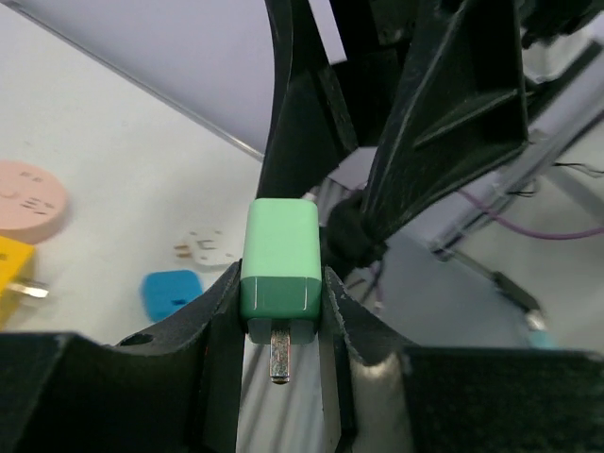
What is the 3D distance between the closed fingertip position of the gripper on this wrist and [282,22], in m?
0.12

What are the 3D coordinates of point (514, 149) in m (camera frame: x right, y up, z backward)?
(0.084, 0.031, -0.144)

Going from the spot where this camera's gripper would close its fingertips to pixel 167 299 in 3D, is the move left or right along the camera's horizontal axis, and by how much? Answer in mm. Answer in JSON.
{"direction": "left", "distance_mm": 138}

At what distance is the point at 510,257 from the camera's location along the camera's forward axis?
88.9 centimetres

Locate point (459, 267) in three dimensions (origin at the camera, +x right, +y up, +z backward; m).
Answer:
(0.354, -0.086, -0.822)

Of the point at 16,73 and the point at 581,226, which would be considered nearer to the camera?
the point at 16,73

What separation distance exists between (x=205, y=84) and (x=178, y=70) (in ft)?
0.19

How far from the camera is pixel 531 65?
1.232 feet

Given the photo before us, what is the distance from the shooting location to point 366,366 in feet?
0.10

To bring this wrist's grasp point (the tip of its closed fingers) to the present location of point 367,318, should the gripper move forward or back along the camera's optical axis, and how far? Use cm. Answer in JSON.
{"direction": "back", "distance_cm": 5.7}

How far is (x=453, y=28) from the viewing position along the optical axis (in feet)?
0.39

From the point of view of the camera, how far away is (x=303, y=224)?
130 millimetres

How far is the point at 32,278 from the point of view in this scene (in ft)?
1.11

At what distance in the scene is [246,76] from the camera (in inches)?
27.91

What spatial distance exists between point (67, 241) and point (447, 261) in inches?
28.06

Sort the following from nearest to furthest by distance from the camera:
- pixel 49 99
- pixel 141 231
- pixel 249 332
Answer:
1. pixel 249 332
2. pixel 141 231
3. pixel 49 99

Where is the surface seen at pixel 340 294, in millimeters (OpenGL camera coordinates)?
(12, -20, -112)

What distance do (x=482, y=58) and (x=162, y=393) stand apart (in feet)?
0.51

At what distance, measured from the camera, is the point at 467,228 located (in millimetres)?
757

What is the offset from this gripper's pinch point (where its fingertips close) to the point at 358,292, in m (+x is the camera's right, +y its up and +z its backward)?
(0.095, -0.081, -0.427)

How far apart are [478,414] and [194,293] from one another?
41.4 centimetres

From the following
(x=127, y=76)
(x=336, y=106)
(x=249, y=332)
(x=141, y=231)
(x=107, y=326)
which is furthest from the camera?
(x=127, y=76)

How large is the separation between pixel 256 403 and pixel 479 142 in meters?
0.14

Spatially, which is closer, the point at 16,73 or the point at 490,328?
the point at 16,73

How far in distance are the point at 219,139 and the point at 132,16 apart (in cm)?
28.4

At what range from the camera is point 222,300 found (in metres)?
0.10

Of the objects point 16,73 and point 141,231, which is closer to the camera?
point 141,231
